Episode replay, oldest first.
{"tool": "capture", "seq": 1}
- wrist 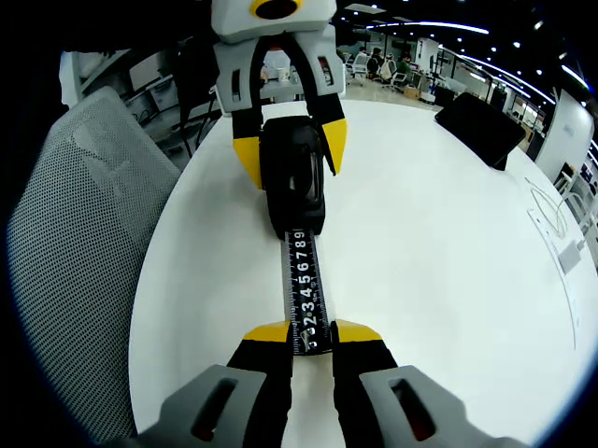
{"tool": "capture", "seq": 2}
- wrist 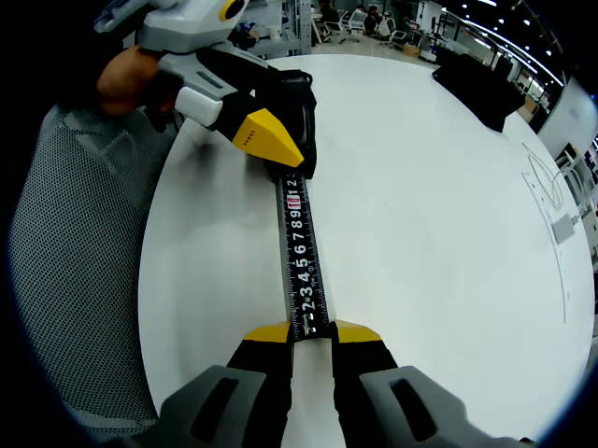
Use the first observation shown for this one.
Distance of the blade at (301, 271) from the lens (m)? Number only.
0.138
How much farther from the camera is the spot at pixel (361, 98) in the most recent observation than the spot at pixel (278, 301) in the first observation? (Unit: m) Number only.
0.107
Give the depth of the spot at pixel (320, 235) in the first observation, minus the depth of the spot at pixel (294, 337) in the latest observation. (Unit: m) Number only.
0.065
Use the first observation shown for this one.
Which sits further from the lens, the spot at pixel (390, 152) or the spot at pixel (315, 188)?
spot at pixel (390, 152)
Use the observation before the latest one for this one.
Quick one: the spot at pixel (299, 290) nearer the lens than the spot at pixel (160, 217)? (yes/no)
Yes.
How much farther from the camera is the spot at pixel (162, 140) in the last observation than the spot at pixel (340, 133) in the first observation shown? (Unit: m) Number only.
0.075
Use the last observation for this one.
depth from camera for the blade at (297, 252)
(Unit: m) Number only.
0.133
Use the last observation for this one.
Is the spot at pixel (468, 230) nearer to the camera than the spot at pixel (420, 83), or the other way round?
spot at pixel (468, 230)
